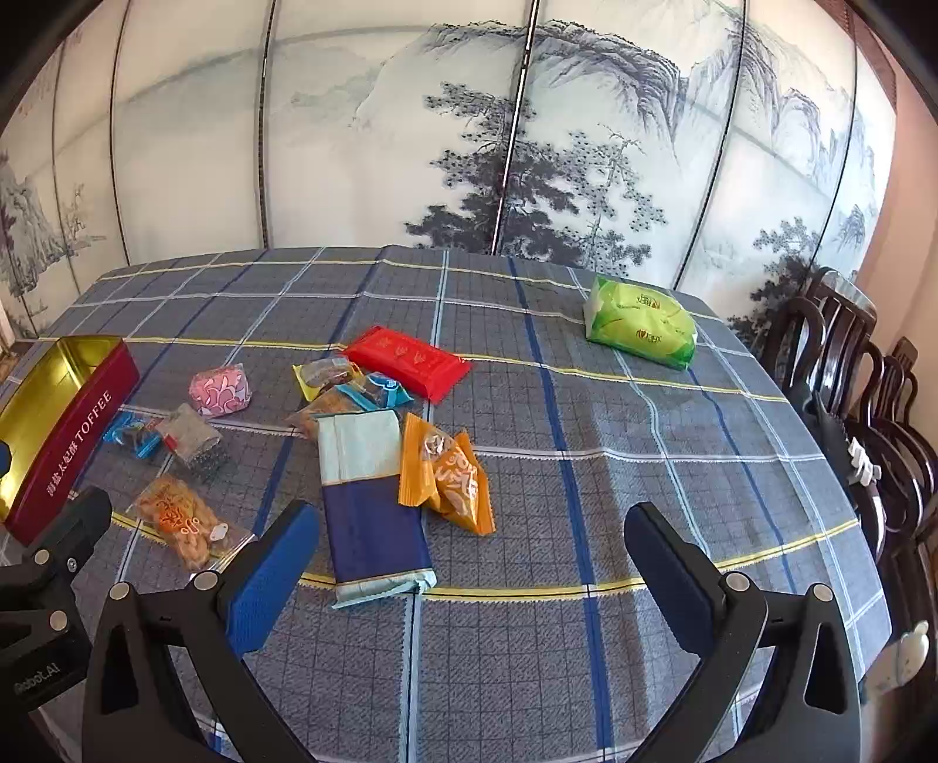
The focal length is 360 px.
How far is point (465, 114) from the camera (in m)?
0.500
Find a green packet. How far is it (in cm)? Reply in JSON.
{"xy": [643, 321], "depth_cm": 37.1}
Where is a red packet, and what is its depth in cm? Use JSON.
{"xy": [428, 372], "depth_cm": 30.4}
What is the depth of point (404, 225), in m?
0.654
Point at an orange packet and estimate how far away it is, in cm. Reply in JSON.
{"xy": [444, 478], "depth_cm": 20.6}
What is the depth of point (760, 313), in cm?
83.2
